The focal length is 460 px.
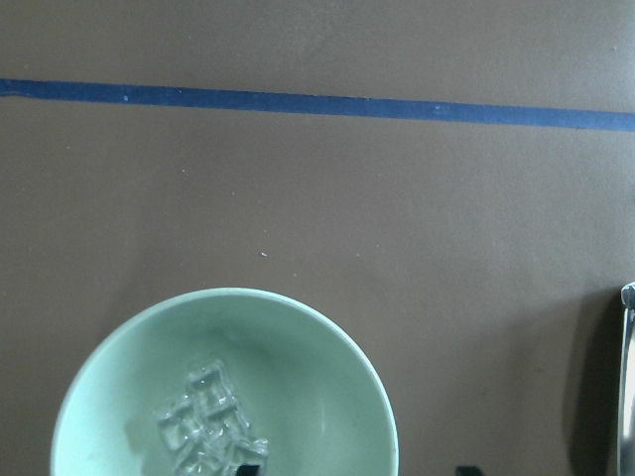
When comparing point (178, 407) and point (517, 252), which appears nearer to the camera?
point (178, 407)

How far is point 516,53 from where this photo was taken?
25.2 cm

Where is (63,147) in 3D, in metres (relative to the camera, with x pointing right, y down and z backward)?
(-0.130, -0.046, -0.235)

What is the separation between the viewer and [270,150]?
0.241 m

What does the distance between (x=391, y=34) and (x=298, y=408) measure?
20.4cm

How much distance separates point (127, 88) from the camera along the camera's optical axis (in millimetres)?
238

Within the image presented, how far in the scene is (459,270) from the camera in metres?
0.246

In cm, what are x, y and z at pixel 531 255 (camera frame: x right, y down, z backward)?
(11.5, 1.0, -24.8)

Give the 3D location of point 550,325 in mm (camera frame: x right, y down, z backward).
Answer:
(125, 48, -247)

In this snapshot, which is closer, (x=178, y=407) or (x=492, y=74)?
(x=178, y=407)

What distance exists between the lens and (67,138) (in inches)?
9.25

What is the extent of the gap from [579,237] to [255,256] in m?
0.176

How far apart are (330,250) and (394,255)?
0.034m

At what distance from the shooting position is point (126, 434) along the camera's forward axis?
21.1 cm

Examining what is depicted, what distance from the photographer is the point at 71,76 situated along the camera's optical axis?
236 mm

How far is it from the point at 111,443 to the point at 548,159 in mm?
261

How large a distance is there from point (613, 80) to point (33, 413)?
35.5 cm

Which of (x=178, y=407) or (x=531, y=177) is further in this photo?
(x=531, y=177)

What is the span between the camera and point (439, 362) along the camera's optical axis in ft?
0.797

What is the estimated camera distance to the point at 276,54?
9.59 inches

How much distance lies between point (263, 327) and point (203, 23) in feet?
0.530
